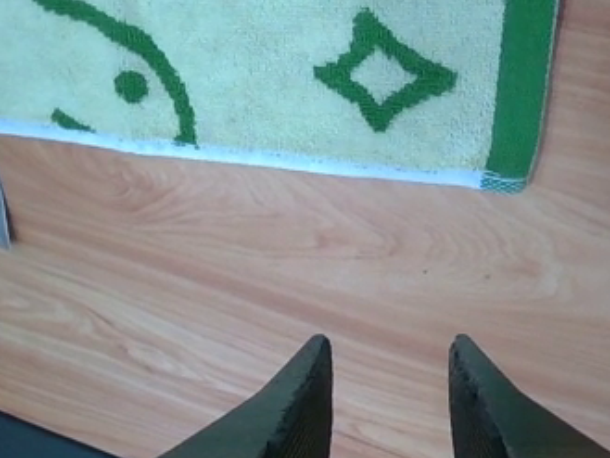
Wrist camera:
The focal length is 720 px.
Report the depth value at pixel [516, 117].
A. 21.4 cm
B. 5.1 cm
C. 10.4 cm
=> A
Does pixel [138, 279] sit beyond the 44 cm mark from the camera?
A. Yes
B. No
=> B
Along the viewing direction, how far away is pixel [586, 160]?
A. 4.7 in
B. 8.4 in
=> B
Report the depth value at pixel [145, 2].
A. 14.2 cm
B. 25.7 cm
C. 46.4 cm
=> B
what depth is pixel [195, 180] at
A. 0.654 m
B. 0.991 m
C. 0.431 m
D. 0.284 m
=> D
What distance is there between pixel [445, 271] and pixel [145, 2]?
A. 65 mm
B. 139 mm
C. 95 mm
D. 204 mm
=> B
